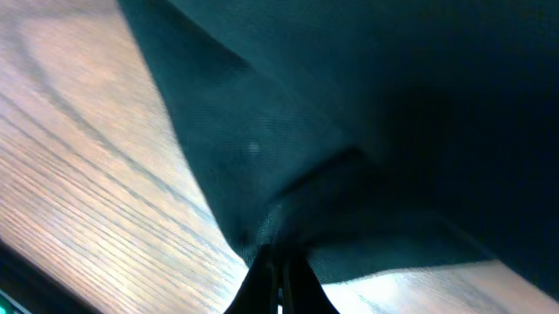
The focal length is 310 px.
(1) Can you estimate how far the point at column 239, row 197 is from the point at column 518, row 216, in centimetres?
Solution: 8.6 centimeters.
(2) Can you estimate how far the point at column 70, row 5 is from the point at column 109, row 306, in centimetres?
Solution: 16.8 centimeters.
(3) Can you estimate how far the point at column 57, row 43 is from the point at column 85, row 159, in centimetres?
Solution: 5.2 centimeters.
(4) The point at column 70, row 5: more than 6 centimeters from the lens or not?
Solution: Yes.
